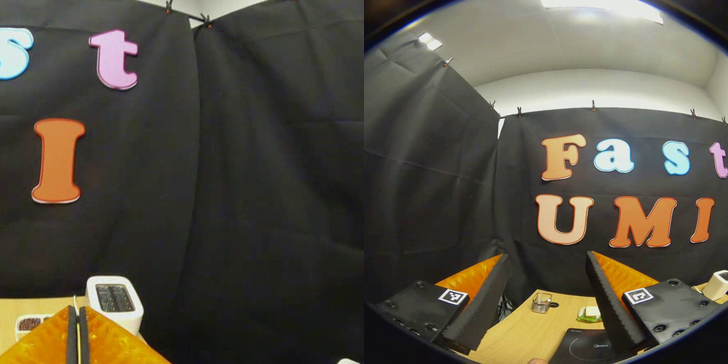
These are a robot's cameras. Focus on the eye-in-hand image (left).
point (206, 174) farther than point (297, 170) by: 30.2 cm
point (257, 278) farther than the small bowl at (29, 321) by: 24.7 cm
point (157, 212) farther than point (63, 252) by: 17.4 cm
